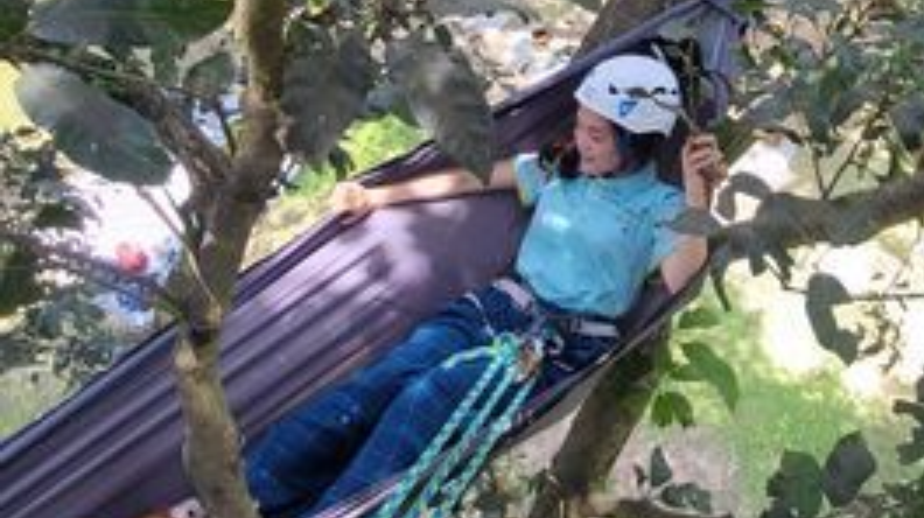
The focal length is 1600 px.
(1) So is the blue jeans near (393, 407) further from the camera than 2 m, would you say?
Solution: Yes.
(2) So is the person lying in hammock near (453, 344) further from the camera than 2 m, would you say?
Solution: Yes.
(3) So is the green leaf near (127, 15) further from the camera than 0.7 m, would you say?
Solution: Yes.
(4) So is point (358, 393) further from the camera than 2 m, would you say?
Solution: Yes.
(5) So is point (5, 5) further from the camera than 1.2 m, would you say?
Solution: Yes.
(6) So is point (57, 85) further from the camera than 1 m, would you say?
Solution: Yes.
